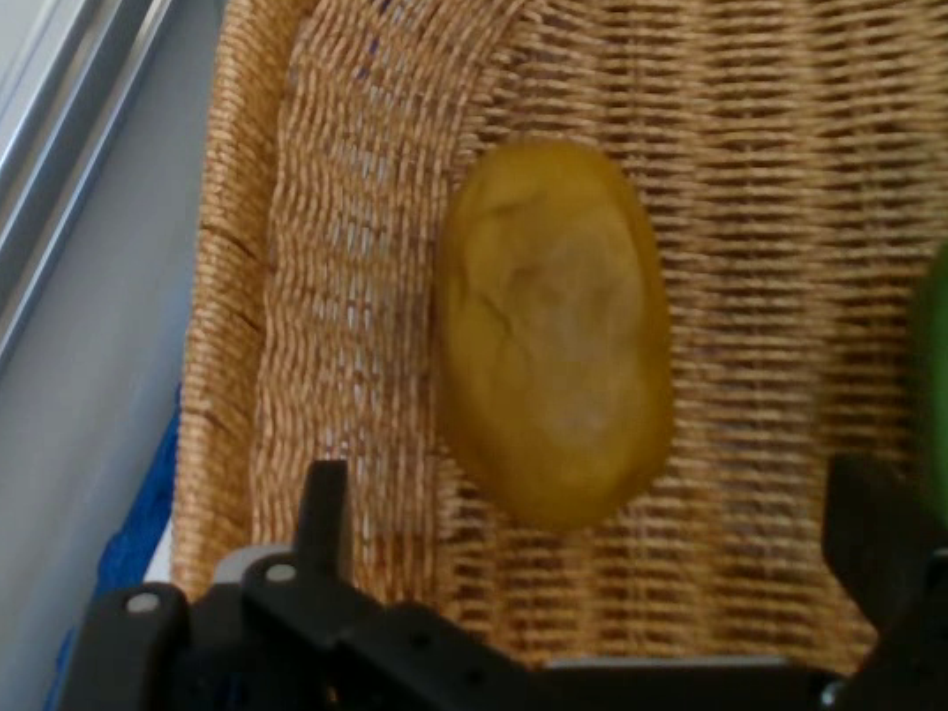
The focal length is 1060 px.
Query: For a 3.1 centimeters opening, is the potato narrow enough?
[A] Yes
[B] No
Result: [B]
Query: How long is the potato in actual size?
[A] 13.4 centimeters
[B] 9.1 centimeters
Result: [B]
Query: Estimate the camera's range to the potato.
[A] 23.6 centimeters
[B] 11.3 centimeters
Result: [A]
